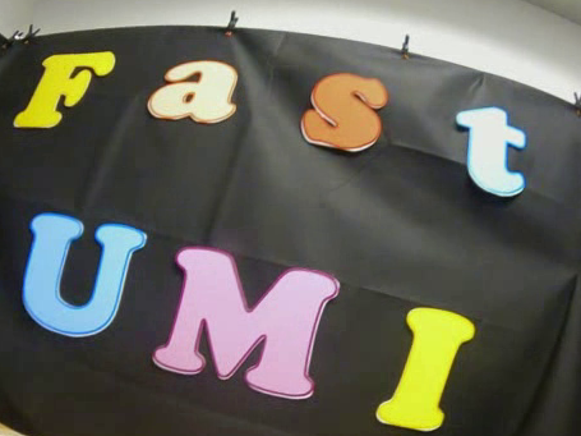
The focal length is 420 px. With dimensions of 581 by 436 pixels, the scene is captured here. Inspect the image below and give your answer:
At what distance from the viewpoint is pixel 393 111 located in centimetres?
95.3

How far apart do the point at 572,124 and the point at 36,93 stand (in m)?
1.520

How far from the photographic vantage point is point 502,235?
0.860m

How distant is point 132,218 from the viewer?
2.952 feet

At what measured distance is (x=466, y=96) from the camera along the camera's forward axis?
966mm

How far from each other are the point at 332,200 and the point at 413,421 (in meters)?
0.567

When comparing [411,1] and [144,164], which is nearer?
[144,164]

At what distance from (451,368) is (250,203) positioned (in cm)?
58.7

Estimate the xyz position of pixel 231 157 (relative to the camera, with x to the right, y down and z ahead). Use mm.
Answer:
(-129, -158, 930)

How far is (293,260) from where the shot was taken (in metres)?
0.855

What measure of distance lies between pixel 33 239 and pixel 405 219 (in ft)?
2.875

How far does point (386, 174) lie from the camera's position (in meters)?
0.906

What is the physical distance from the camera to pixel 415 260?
33.37 inches

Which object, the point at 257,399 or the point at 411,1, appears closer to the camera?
the point at 257,399

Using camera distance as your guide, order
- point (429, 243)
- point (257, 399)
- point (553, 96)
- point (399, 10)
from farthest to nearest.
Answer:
point (399, 10), point (553, 96), point (429, 243), point (257, 399)

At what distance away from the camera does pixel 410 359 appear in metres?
0.791

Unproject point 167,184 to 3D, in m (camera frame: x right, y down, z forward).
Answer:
(-0.273, -0.093, 0.920)

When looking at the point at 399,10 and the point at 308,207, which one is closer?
the point at 308,207

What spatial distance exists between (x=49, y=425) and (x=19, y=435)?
0.089 m

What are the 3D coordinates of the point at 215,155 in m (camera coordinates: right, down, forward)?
(-0.167, -0.167, 0.935)

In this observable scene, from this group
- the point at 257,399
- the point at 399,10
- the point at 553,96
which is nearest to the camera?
the point at 257,399

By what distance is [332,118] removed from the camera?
3.120 feet

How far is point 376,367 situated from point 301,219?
38.4 cm
